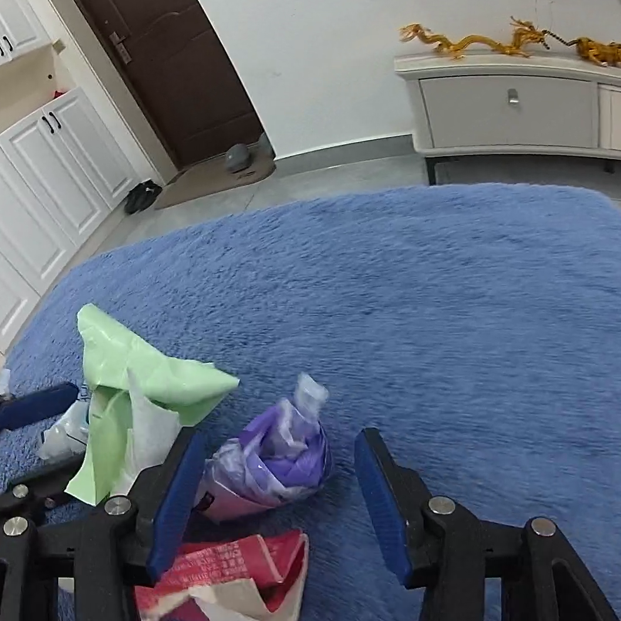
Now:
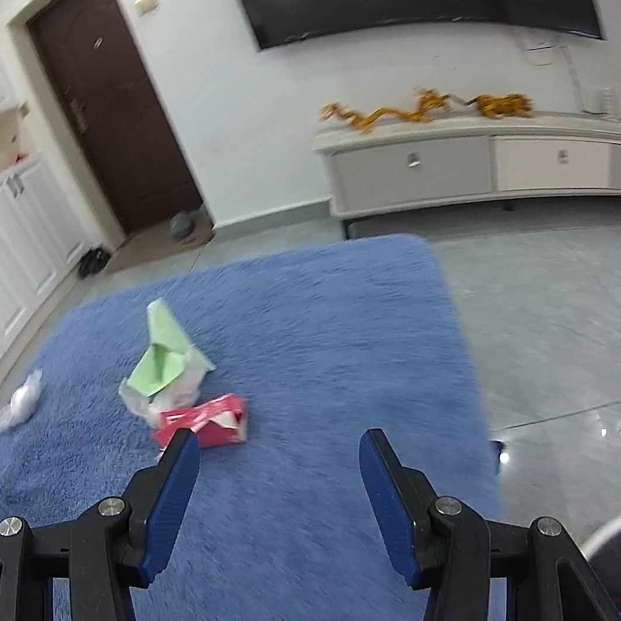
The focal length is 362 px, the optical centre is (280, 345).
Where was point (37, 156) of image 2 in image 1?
[75, 92]
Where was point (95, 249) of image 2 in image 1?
[144, 183]
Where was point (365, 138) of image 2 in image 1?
[457, 65]
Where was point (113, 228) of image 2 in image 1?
[163, 162]
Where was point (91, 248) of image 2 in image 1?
[139, 182]
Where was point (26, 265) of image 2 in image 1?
[65, 204]
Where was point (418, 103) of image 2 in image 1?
[514, 34]
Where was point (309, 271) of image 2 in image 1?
[441, 231]
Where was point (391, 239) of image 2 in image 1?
[571, 194]
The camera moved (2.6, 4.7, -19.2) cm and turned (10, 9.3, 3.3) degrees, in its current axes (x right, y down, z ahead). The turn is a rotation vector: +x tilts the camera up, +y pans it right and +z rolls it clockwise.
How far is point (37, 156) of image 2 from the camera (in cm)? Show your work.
In image 1: (75, 92)
Lens distortion: too large to triangulate
Estimated depth ≈ 169.9 cm
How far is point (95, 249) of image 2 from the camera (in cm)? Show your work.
In image 1: (144, 183)
Lens distortion: too large to triangulate
Estimated depth ≈ 215.5 cm
